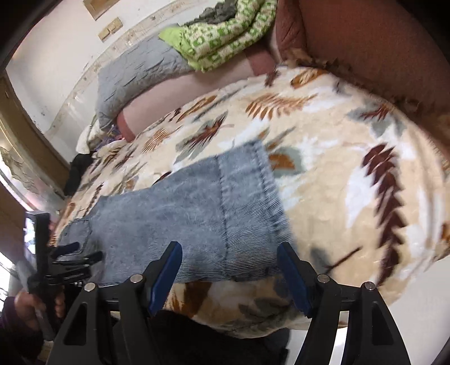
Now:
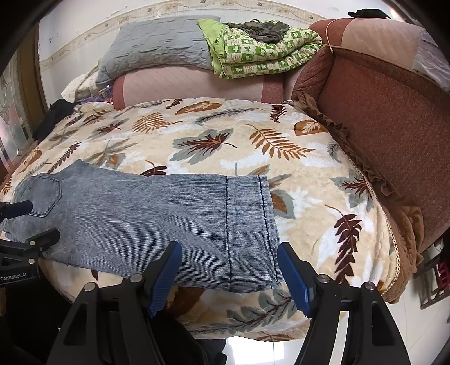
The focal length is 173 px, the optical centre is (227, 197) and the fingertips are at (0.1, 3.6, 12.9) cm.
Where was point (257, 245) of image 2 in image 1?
[256, 217]
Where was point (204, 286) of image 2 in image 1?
[202, 279]
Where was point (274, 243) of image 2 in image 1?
[274, 209]
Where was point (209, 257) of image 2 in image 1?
[202, 245]
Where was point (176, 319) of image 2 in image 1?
[193, 319]
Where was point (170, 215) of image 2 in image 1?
[168, 213]
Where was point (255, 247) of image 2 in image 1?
[253, 221]
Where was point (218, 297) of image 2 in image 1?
[226, 291]
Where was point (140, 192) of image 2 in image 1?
[145, 202]
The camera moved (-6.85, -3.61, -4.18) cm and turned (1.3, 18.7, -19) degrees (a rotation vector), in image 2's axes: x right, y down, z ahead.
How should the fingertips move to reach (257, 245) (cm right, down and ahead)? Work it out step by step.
Same point in image 1: (256, 217)
Lens distortion: small
With the camera's turn undone = (256, 217) rotated by (-1.3, -18.7, 19) degrees = (191, 220)
Shift in x = 191 - 257 = -66 px
Pixels from centre = 191 - 227 = -36 px
Depth = (focal length × move right - pixels from centre × move ahead) / shift = (173 × (-6.85) - (-36) × (-4.18)) / (-66) = (-1185.05 - 150.48) / (-66) = -1335.53 / (-66) = 20.2 cm
Right of the camera ≈ 3.6 cm
Down from the camera ≈ 5.8 cm
From the fingertips = (right, down, depth) - fingertips = (3.6, 5.8, 20.2) - (0.1, 3.6, 12.9) = (3.5, 2.2, 7.3) cm
Between the fingers? no
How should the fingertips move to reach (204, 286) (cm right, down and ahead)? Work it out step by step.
Same point in image 1: (202, 279)
Lens distortion: noticeable, but triangulation still works here
With the camera's turn undone = (202, 279) rotated by (-1.3, -18.7, 19) degrees = (108, 271)
Shift in x = 108 - 204 = -96 px
Pixels from centre = 108 - 227 = -119 px
Depth = (focal length × move right - pixels from centre × move ahead) / shift = (173 × (-6.85) - (-119) × (-4.18)) / (-96) = (-1185.05 - 497.42) / (-96) = -1682.47 / (-96) = 17.5 cm
Right of the camera ≈ -2.6 cm
Down from the camera ≈ 9.9 cm
From the fingertips = (right, down, depth) - fingertips = (-2.6, 9.9, 17.5) - (0.1, 3.6, 12.9) = (-2.7, 6.3, 4.6) cm
Between the fingers? no
